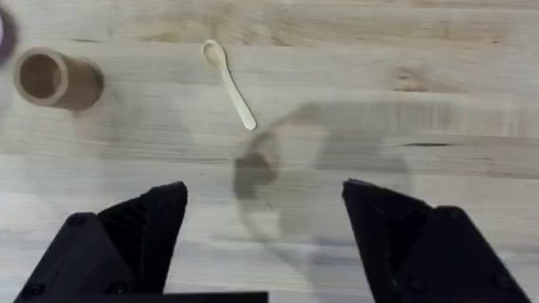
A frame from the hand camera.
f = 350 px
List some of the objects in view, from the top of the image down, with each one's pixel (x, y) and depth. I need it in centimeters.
1. wooden spoon: [212, 51]; 38.7 cm
2. brown cardboard tube: [42, 76]; 37.1 cm

